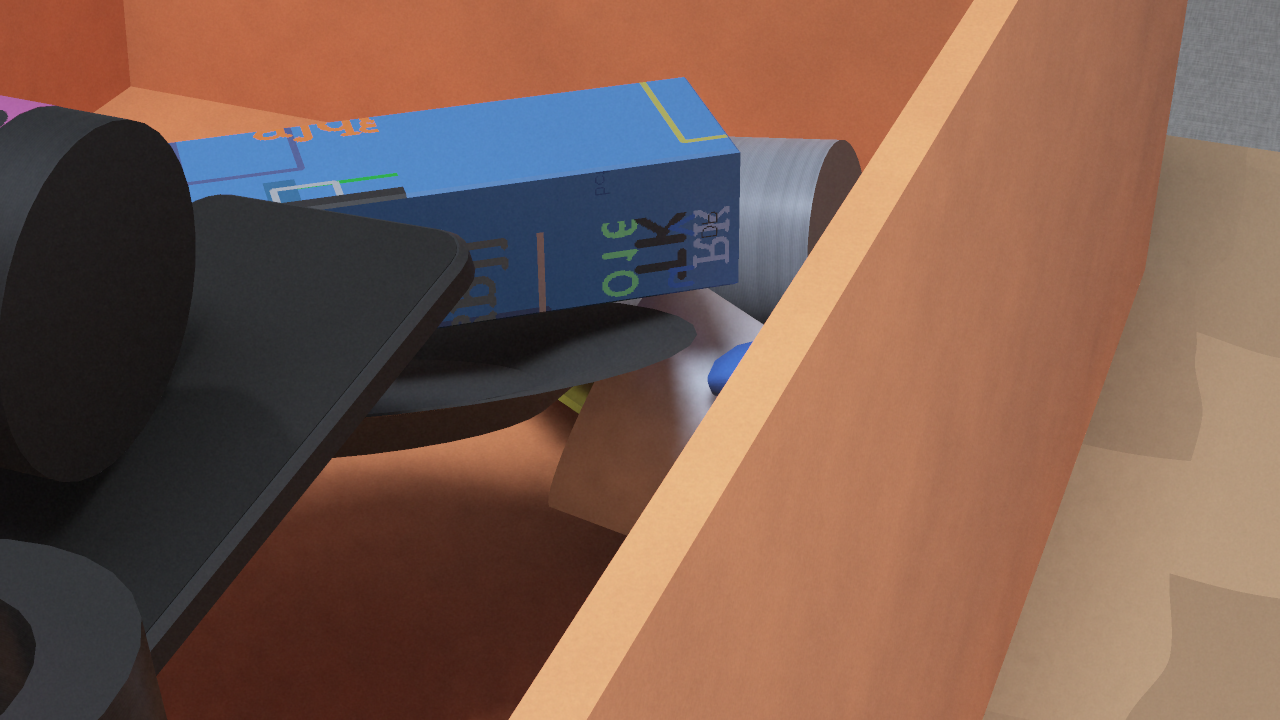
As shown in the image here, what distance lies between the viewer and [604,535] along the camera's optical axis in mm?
639

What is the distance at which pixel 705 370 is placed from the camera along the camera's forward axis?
22.50 inches

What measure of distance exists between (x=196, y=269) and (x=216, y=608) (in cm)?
15.9

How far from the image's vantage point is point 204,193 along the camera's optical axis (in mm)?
518

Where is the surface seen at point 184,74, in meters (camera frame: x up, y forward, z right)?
(0.110, 0.884, -0.175)

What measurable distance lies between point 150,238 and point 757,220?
232 mm

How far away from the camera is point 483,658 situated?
0.59 meters

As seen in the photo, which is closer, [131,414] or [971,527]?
[131,414]

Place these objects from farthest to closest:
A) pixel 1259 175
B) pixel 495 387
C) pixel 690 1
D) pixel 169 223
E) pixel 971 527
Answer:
pixel 1259 175 → pixel 690 1 → pixel 495 387 → pixel 971 527 → pixel 169 223

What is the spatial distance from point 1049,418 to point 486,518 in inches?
6.31

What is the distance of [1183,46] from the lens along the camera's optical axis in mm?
2722

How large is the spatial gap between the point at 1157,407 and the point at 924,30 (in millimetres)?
153

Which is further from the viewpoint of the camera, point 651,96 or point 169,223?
point 651,96

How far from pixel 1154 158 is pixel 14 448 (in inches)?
17.68

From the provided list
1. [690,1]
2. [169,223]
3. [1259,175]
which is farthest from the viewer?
[1259,175]

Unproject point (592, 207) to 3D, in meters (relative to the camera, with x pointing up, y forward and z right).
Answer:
(0.035, 0.532, -0.011)

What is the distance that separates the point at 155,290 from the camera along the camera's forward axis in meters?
0.43

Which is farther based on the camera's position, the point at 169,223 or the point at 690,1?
the point at 690,1

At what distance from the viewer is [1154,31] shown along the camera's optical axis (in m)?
0.66

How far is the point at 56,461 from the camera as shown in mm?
407

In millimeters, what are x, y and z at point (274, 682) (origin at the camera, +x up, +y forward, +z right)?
(-81, 579, -92)

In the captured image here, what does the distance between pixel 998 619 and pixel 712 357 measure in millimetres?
96

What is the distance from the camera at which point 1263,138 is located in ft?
8.20
